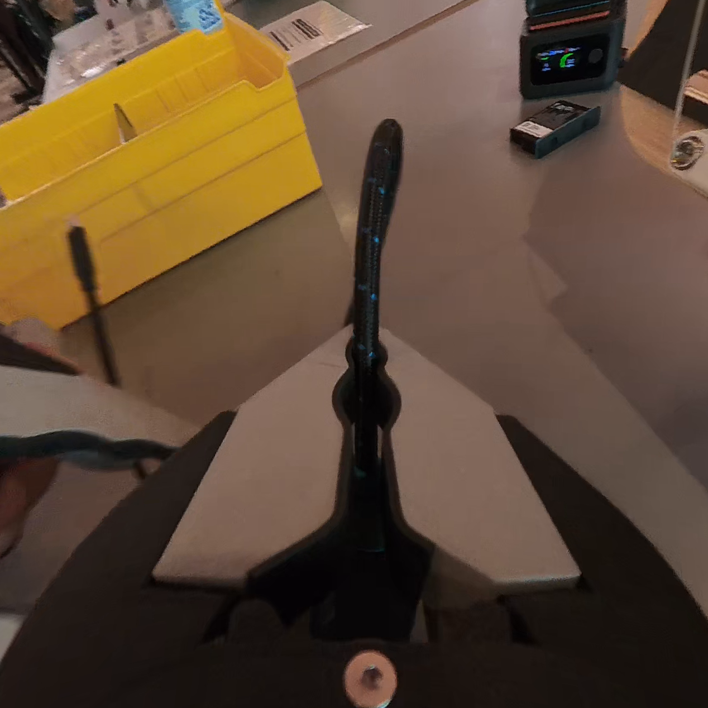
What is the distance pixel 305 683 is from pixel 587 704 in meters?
0.030

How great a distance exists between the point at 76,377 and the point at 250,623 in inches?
5.19

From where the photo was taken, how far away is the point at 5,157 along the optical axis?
463 mm

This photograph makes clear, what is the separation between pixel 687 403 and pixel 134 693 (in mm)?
233

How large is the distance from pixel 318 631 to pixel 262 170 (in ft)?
1.091

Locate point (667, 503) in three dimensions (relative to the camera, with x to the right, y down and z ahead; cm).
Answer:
(13.0, 6.2, 17.8)

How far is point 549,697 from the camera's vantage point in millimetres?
46

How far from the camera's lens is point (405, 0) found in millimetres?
649

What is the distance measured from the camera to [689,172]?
0.164m

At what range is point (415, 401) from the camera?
99 mm

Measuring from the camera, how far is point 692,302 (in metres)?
0.230

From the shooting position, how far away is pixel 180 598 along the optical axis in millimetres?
61

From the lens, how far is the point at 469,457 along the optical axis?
0.273ft

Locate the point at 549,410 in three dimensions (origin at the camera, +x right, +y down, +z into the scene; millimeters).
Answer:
(98, 29, 218)

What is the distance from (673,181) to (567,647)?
13.02 inches

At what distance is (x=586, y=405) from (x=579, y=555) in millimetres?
170

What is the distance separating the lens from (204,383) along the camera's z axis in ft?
1.000

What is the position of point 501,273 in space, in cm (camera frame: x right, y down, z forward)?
(9.4, -4.9, 28.4)
